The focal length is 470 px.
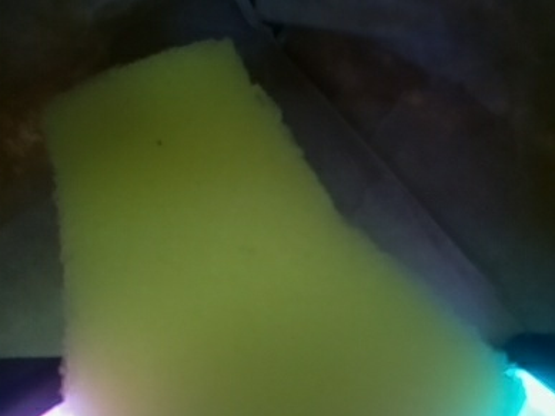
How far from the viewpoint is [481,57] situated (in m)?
0.066

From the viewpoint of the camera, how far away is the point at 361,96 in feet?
0.269

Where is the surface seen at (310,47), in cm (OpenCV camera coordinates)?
(0.6, -2.8, 8.3)

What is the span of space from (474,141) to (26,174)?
78 mm

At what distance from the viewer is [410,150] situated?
78 millimetres

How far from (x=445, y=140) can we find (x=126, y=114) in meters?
0.055

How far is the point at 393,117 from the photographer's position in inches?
3.12

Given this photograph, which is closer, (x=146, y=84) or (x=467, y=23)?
(x=467, y=23)

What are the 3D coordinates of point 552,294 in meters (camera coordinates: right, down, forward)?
(0.041, 0.013, 0.067)

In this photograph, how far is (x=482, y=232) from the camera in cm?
7.2

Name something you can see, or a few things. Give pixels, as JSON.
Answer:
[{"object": "green sponge", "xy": [243, 315]}]

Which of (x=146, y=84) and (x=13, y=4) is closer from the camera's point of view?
(x=13, y=4)

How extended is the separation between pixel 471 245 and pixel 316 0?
43 millimetres

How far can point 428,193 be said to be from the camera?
76 mm

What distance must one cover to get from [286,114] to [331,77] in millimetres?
10

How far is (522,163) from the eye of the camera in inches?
2.73

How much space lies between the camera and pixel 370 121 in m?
0.082
